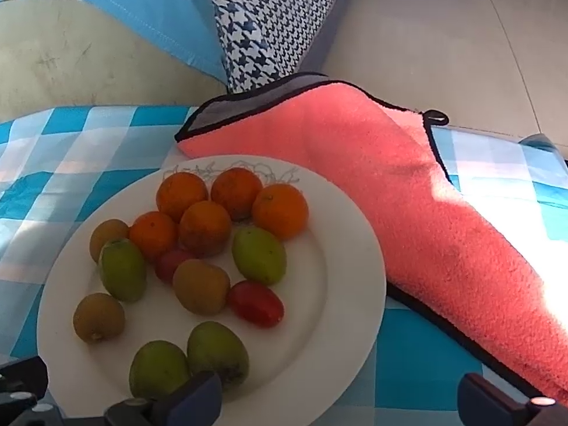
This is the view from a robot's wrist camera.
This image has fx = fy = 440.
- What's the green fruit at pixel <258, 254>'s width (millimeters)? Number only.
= 30
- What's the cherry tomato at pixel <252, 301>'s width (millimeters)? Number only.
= 19
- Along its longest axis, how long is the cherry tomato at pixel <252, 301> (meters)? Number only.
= 0.030
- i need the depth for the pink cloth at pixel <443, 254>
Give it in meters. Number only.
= 0.219
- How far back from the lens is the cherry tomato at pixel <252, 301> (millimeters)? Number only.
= 209
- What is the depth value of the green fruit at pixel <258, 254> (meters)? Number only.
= 0.219
